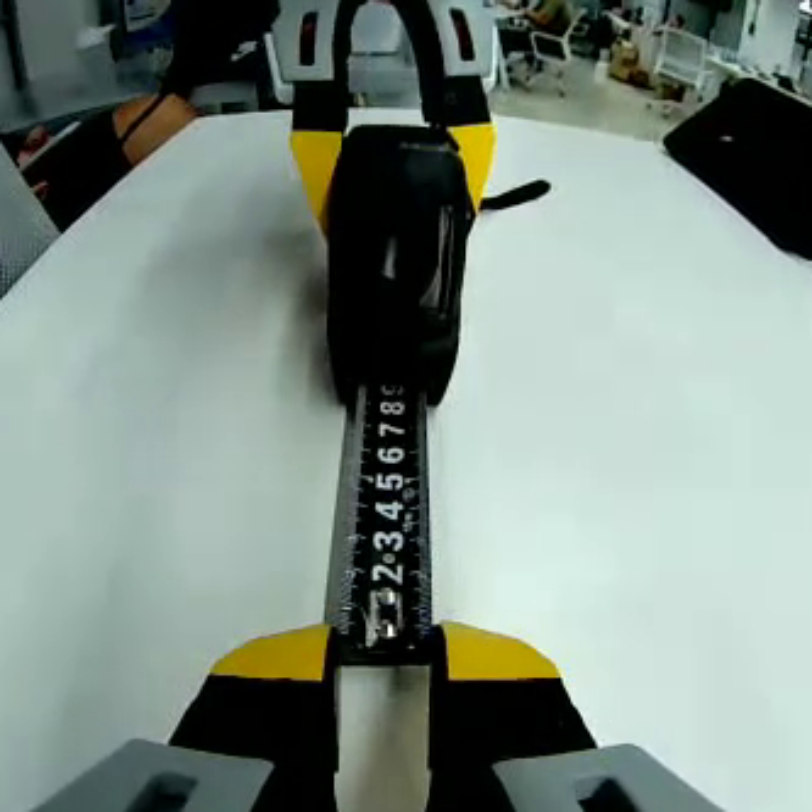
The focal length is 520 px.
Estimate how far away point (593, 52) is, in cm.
432.4
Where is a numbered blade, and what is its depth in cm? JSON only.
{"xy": [384, 615], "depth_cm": 12.2}
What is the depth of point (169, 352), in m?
0.211
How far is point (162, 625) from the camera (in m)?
0.126
